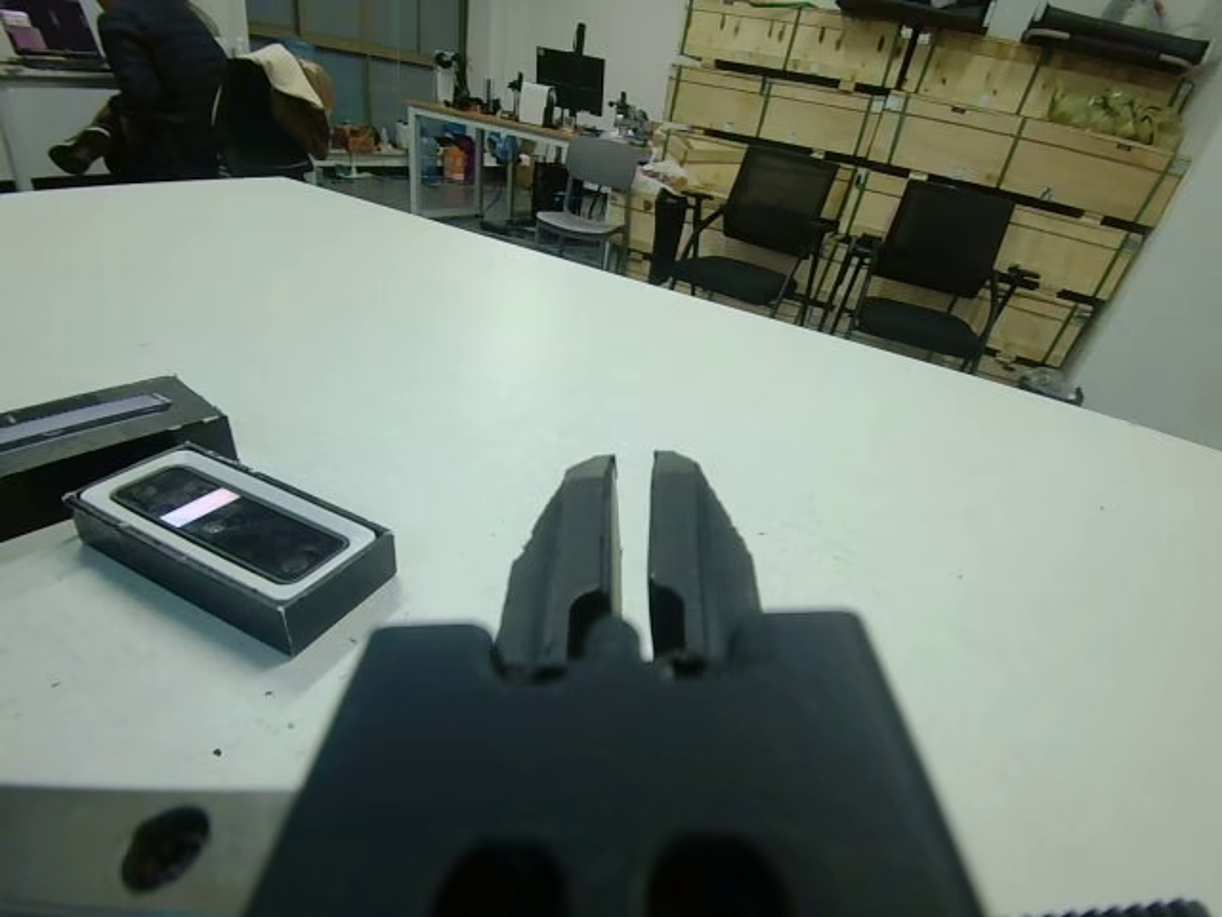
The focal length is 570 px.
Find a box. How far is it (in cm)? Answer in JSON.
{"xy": [287, 621], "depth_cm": 17.4}
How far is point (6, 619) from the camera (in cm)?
17.4
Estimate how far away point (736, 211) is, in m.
2.482
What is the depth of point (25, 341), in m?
0.325
